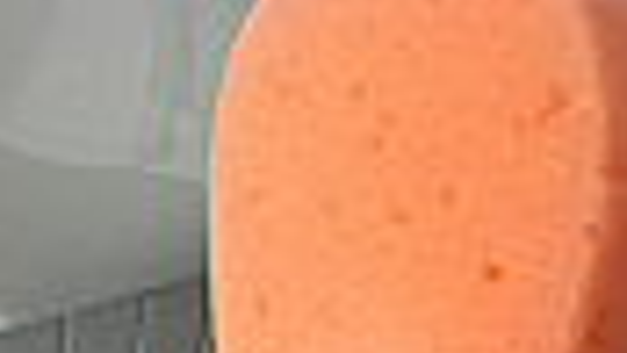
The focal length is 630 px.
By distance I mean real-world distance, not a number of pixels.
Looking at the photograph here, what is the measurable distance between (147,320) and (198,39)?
0.41m

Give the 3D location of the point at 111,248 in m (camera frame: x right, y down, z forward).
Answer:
(-0.127, 0.047, 0.417)

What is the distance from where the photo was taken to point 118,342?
2.274 feet

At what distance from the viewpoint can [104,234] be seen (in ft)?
1.34

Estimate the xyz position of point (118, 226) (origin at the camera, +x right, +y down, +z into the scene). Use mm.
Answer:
(-120, 33, 410)

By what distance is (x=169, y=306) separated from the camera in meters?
0.71

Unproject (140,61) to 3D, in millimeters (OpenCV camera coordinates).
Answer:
(-95, -63, 369)

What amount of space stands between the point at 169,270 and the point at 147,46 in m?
0.17

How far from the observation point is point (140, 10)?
1.184 ft

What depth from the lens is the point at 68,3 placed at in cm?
34.3

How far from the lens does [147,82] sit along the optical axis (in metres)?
0.38

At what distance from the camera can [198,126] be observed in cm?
40.1

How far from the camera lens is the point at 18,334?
2.040 ft

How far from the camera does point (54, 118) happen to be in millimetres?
358
